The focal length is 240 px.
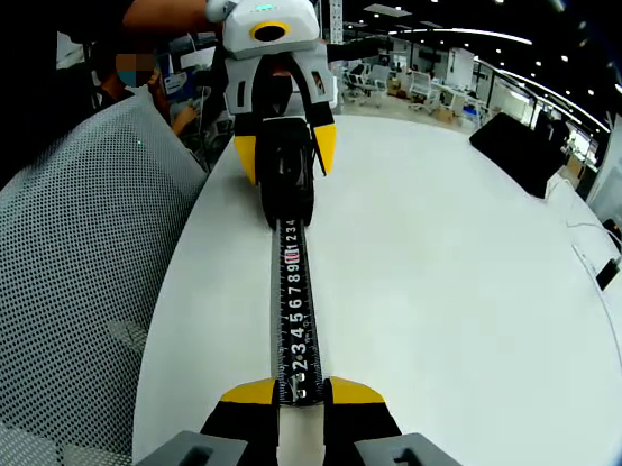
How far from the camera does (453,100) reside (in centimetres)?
323.6

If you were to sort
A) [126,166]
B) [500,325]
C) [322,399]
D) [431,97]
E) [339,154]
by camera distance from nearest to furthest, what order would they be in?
[322,399] < [500,325] < [126,166] < [339,154] < [431,97]

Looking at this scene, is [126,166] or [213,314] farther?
[126,166]

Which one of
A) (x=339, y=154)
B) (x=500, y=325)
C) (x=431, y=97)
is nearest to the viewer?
(x=500, y=325)

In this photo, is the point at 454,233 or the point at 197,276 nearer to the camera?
the point at 197,276

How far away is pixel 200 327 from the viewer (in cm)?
14.2

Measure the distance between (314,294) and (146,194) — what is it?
0.211 meters

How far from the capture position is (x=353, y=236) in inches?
8.14

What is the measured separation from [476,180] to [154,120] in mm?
475

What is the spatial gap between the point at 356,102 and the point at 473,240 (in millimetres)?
3944

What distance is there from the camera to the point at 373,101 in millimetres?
3553

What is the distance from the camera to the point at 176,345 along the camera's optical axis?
0.131 meters

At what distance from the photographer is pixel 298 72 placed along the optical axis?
0.605 ft

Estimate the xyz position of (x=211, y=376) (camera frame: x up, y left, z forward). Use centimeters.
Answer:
(-8.7, 6.1, 11.7)

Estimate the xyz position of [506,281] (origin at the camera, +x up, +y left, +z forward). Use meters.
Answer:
(-0.039, -0.190, 0.169)

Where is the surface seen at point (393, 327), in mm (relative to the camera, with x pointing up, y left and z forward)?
(-62, -56, 144)

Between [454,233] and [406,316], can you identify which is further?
[454,233]

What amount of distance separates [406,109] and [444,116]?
0.663 meters

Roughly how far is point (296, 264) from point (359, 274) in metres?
0.048

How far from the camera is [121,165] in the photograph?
188mm

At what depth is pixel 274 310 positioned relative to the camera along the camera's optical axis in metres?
0.154

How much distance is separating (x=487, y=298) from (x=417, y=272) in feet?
0.237

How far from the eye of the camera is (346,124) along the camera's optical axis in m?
0.449
